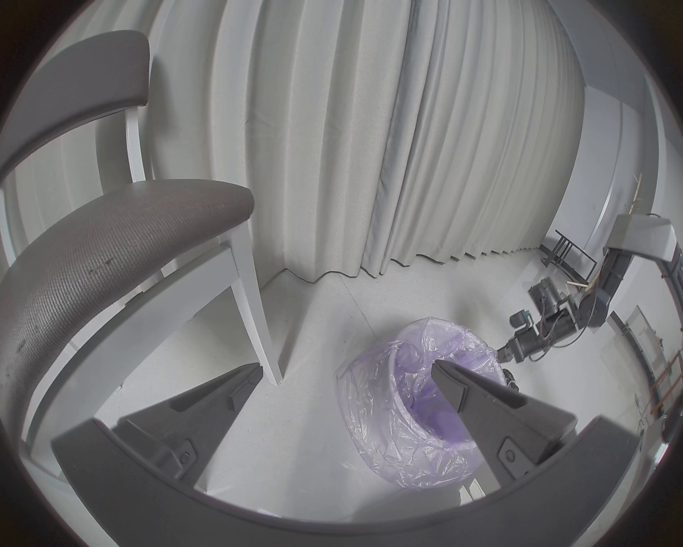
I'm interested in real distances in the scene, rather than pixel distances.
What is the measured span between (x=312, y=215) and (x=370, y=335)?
416 millimetres

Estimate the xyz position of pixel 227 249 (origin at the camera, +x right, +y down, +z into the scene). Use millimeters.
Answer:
(-111, -24, 160)

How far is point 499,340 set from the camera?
1.955 feet

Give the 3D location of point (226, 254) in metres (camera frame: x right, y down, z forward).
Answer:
(-0.113, -0.020, 0.161)

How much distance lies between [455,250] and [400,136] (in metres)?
0.786

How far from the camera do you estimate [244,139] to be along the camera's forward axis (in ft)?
1.097

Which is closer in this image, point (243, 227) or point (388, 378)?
point (243, 227)

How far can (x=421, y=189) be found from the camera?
68.2 centimetres

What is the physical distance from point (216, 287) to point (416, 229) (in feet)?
2.598

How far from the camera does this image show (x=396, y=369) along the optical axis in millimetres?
253

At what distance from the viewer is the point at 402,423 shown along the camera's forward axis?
0.183 m

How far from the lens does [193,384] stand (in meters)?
0.347

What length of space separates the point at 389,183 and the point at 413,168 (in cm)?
10.3

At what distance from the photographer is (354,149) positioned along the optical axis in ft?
1.620

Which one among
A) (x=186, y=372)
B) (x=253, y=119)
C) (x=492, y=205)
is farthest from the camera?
(x=492, y=205)

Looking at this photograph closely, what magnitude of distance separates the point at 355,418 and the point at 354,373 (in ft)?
0.223

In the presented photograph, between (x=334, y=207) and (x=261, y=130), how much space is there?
0.322 meters

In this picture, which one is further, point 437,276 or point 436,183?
point 437,276

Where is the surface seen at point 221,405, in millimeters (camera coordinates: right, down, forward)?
(-50, 54, 57)

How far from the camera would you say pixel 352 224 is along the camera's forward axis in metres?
0.634

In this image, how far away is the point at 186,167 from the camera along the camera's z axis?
1.120 ft

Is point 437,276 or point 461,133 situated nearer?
point 461,133

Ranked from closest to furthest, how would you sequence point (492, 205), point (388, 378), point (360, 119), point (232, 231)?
point (232, 231), point (388, 378), point (360, 119), point (492, 205)
